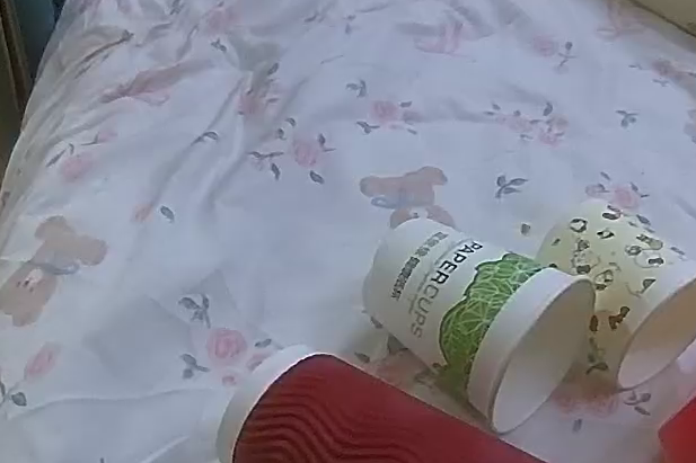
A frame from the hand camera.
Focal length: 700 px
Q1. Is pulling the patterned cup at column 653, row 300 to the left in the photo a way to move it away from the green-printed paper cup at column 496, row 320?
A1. no

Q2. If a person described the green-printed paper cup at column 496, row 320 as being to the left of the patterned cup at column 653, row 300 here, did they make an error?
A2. no

